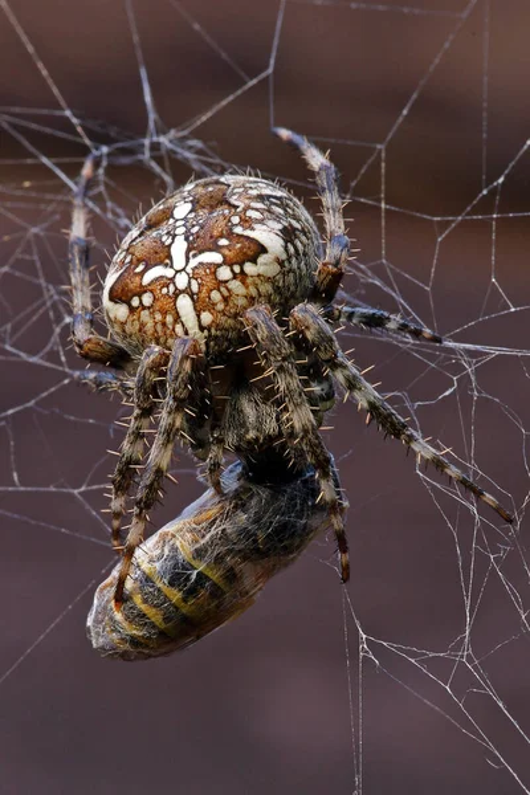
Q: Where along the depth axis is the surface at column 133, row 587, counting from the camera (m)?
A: I'd say 0.057m.
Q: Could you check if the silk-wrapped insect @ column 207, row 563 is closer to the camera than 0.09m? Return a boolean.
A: True
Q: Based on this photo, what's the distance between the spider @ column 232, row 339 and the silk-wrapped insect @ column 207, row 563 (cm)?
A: My estimate is 1.0cm.
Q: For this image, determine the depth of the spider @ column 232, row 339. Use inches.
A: Looks like 2.3in.
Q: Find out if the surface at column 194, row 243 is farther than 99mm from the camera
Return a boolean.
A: False
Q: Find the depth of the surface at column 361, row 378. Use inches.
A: 2.3in or so.
